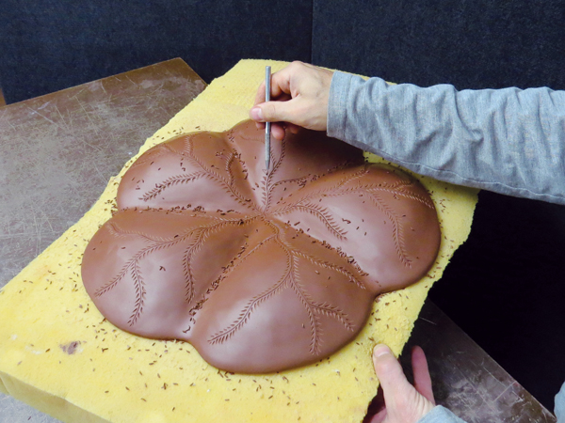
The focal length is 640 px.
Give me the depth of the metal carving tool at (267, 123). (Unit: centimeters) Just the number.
77.2
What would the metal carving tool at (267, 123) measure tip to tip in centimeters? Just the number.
12.8
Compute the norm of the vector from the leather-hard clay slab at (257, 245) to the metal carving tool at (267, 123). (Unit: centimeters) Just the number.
15.2
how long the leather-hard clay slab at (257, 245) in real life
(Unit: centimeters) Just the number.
40.2
